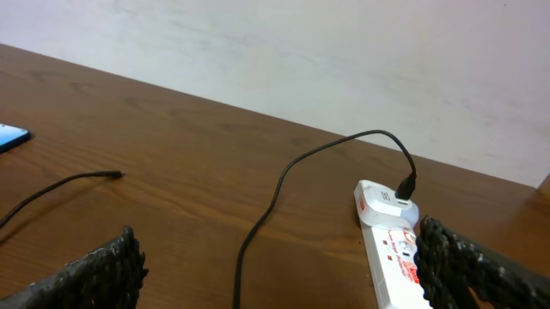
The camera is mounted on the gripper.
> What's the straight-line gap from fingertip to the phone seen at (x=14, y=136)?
429 millimeters
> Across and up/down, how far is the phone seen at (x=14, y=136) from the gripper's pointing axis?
left: 336 millimeters, down: 57 millimeters
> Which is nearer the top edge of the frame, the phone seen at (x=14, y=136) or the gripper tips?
the phone seen at (x=14, y=136)
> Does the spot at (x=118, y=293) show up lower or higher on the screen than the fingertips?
lower
